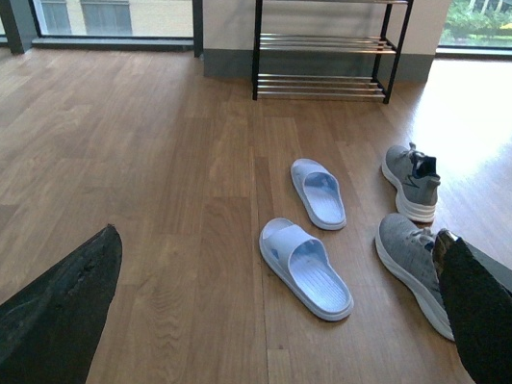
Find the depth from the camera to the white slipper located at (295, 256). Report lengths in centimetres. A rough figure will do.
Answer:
73 cm.
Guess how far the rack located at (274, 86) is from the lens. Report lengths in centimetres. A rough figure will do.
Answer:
150 cm.
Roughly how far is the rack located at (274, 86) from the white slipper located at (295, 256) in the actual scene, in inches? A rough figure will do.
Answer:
36 in.
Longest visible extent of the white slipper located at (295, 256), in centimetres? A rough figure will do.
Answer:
22 cm.
